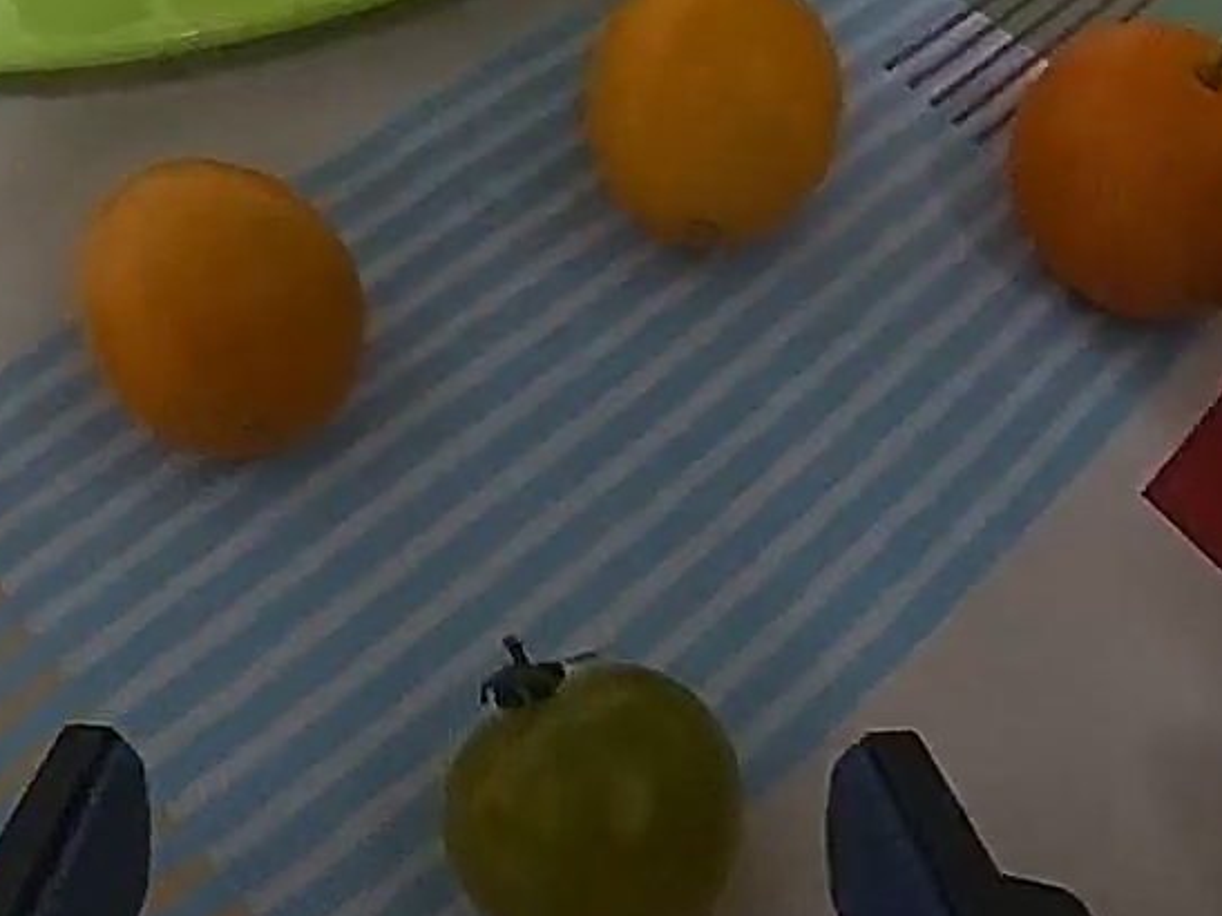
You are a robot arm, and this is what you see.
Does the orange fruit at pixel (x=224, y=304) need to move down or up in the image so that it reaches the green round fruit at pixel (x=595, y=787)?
Down
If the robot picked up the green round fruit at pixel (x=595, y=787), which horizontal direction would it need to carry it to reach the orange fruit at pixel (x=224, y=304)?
Left
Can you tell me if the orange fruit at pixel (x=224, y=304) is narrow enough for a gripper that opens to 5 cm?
Yes
